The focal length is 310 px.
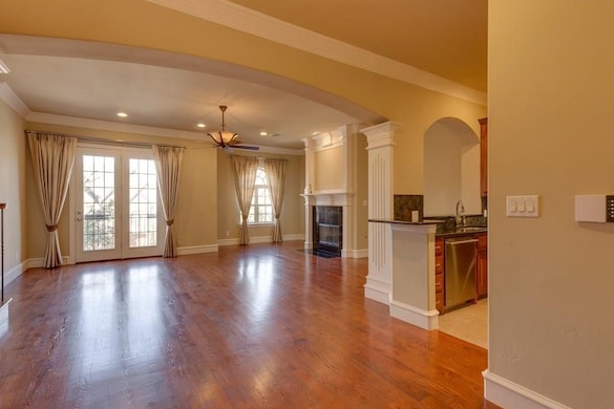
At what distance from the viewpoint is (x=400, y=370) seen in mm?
2358

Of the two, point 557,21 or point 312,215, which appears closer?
point 557,21

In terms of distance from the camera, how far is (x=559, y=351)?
1655mm

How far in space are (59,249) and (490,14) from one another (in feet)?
25.2

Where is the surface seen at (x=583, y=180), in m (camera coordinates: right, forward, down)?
(1.43, 1.56, -0.12)

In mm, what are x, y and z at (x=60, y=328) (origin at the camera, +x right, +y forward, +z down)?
(-2484, 3250, 1255)

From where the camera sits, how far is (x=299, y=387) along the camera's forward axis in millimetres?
2164

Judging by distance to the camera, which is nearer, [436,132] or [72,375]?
[72,375]

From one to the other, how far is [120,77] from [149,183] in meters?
3.47

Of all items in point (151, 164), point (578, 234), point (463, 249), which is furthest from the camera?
point (151, 164)

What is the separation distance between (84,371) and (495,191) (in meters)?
3.21

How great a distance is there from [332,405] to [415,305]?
64.8 inches

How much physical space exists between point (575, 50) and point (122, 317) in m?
4.48

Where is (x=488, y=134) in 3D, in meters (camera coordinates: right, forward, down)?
(1.19, 2.00, -0.46)

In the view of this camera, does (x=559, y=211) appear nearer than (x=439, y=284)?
Yes

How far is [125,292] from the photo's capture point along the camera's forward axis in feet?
14.9

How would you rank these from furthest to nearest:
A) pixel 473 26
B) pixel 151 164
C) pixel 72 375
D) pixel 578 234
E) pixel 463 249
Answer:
pixel 151 164
pixel 463 249
pixel 473 26
pixel 72 375
pixel 578 234

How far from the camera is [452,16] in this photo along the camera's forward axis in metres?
2.89

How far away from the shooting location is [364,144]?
24.0 ft

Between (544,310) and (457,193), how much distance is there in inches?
152

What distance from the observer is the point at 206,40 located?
2699 millimetres

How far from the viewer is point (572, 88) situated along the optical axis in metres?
1.59

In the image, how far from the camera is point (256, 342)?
2.88 meters
